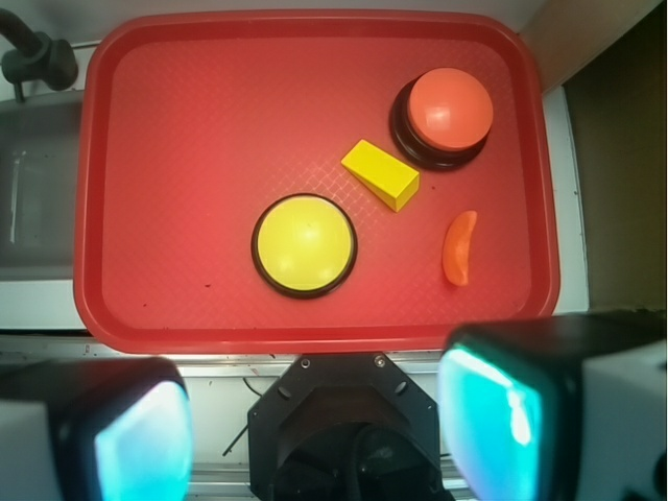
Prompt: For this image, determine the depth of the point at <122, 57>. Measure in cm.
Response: 30.2 centimeters

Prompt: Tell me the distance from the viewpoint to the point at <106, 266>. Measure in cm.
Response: 28.9 centimeters

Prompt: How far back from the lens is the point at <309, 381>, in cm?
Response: 27.0 centimeters

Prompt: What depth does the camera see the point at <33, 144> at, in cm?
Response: 29.7 centimeters

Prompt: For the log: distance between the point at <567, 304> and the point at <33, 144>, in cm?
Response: 51.5 centimeters

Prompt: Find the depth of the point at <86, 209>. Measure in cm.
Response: 28.2 centimeters

